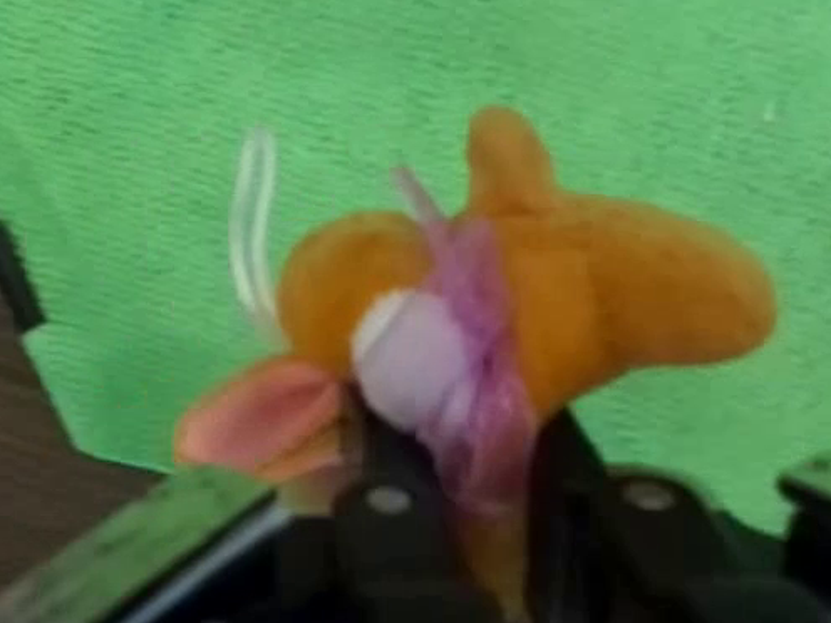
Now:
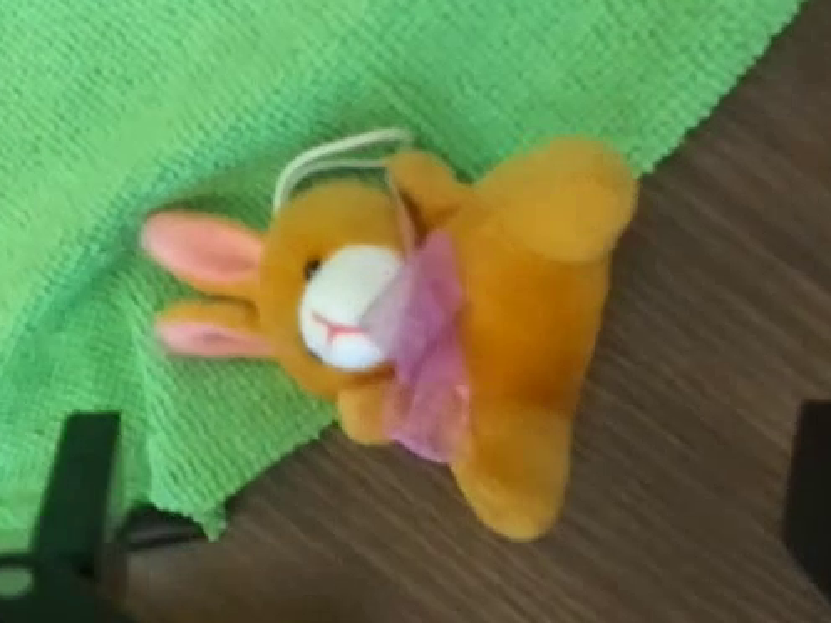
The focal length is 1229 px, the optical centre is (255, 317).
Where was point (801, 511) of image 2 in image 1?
on the gripper
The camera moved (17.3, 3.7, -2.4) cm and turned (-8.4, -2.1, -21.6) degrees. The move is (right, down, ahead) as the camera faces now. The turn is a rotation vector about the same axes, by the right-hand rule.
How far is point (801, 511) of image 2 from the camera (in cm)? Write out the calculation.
Match in image 1: it moves with the camera, so can't triangulate
Depth ≈ 16.0 cm
